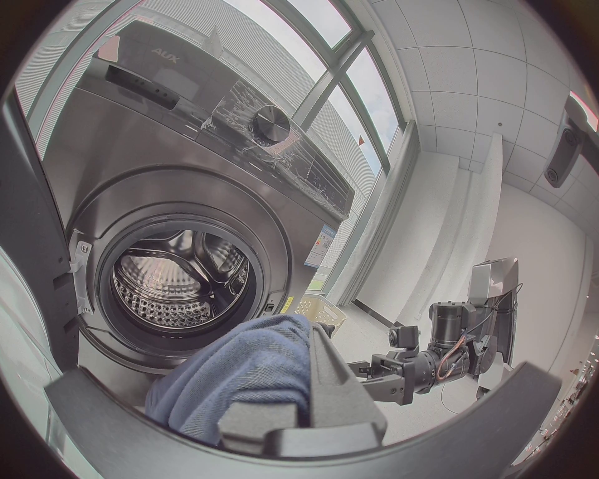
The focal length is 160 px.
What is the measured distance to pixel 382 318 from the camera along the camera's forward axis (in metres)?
1.983

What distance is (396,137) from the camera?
187.7 cm

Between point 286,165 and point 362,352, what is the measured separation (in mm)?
1514

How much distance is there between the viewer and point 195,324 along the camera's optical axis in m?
0.350

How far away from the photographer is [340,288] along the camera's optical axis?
1.917m

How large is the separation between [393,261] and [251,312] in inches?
89.60

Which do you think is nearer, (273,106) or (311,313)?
(273,106)

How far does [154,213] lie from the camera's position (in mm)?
173

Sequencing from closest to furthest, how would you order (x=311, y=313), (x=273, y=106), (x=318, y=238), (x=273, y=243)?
1. (x=273, y=106)
2. (x=273, y=243)
3. (x=318, y=238)
4. (x=311, y=313)

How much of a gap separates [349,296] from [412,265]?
969 mm

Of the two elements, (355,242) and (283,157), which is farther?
(355,242)

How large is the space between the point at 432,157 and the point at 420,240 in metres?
1.441

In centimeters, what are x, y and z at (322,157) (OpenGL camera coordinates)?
(4.7, 17.0, -31.1)

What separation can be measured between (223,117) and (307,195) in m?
0.200

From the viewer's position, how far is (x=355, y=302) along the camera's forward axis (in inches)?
89.82

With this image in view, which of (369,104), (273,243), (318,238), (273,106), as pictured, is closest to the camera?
(273,106)

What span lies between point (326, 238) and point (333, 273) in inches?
71.42

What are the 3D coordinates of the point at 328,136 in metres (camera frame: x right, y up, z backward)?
(0.240, 0.857, -1.197)

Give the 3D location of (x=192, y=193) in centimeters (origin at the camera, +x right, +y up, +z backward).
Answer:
(-15.1, 6.5, -19.8)

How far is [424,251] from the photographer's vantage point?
1.871m

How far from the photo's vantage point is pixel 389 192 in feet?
5.802

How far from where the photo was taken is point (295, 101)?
0.973 m

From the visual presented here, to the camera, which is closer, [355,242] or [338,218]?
[338,218]
